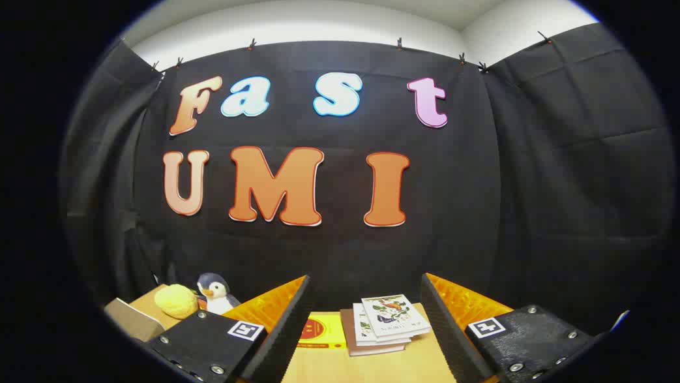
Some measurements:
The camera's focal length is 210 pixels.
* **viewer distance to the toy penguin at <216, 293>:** 48.5 centimeters.
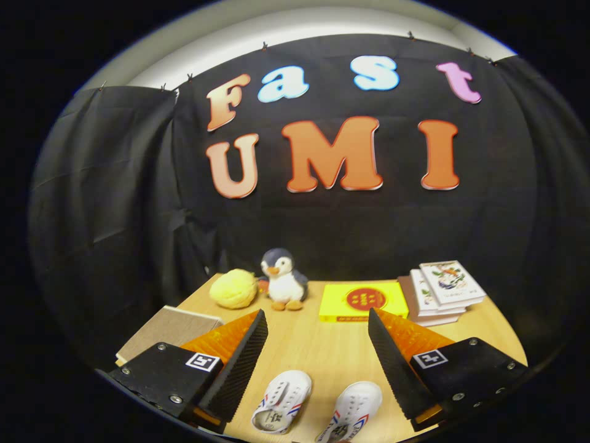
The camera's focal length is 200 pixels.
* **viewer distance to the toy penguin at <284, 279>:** 61.4 centimeters.
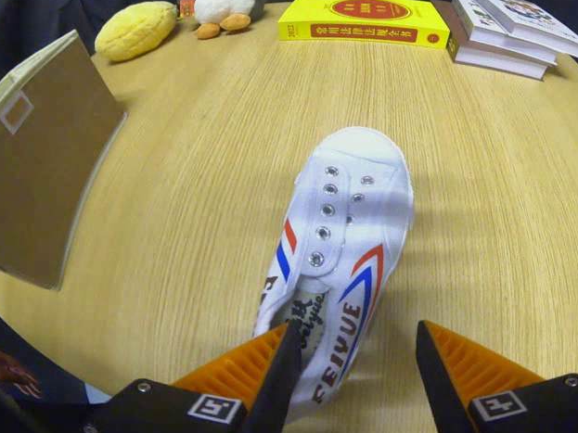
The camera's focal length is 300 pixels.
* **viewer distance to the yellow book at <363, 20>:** 34.1 centimeters.
